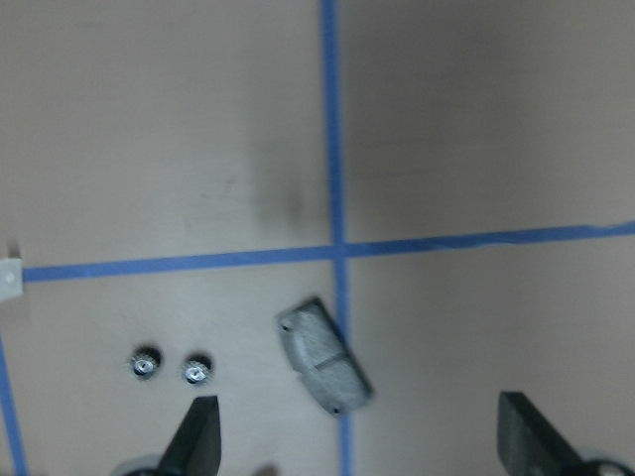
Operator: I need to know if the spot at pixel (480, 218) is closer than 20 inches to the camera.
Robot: Yep.
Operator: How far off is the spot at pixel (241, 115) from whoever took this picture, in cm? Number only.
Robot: 29.6
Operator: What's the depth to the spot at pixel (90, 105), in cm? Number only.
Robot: 29.1
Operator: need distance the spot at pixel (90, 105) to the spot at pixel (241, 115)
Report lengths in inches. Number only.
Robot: 3.7
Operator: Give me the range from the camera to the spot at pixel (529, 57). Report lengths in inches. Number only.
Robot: 11.6
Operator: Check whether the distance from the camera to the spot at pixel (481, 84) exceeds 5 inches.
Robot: Yep.
